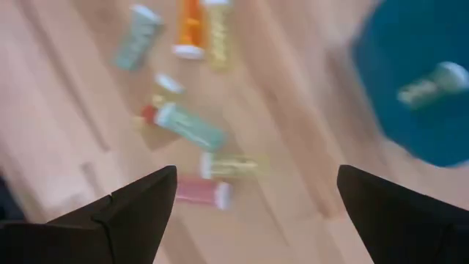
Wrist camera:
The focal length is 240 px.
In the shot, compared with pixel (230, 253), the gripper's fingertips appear higher.
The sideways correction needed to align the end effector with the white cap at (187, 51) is 0.055 m left.
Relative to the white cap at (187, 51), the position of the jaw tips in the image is lower.
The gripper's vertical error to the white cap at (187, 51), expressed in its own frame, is 0.049 m up.
